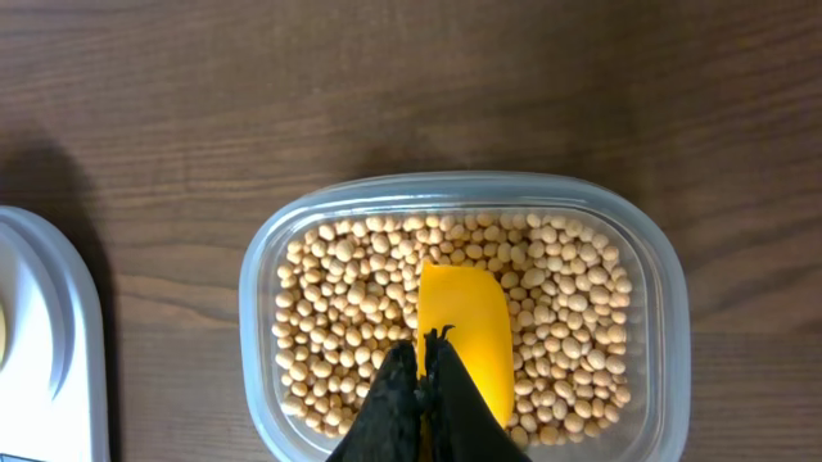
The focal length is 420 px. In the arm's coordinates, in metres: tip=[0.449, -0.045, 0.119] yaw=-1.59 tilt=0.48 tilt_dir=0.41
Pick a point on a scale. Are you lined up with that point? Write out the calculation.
Scale: at (53, 363)
Going straight down, the gripper lands at: (459, 296)
Error right in the picture ≈ -0.234 m
Error up in the picture ≈ -0.044 m
Picture right, in the arm's axes = (cos(yaw), sin(yaw)) = (cos(-1.59), sin(-1.59)) = (-0.019, -1.000)
Picture up, in the arm's axes = (-sin(yaw), cos(yaw)) = (1.000, -0.019)
Move = error right · picture right + error up · picture up = -0.234 · (-0.019, -1.000) + (-0.044) · (1.000, -0.019) = (-0.040, 0.235) m
New position = tip + move = (0.449, -0.045) + (-0.040, 0.235) = (0.409, 0.190) m
Distance to move = √((-0.040)² + 0.235²) = 0.238 m
Lined up (within 0.02 m)? 0.238 ≥ 0.02, so no
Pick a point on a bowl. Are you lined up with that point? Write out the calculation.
Bowl: at (646, 438)
Going straight down, the gripper lands at: (459, 296)
Error right in the picture ≈ 0.070 m
Error up in the picture ≈ -0.035 m
Picture right, in the arm's axes = (cos(yaw), sin(yaw)) = (cos(-1.59), sin(-1.59)) = (-0.019, -1.000)
Picture up, in the arm's axes = (-sin(yaw), cos(yaw)) = (1.000, -0.019)
Move = error right · picture right + error up · picture up = 0.070 · (-0.019, -1.000) + (-0.035) · (1.000, -0.019) = (-0.036, -0.069) m
New position = tip + move = (0.449, -0.045) + (-0.036, -0.069) = (0.413, -0.114) m
Distance to move = √((-0.036)² + (-0.069)²) = 0.078 m
Lined up (within 0.02 m)? 0.078 ≥ 0.02, so no
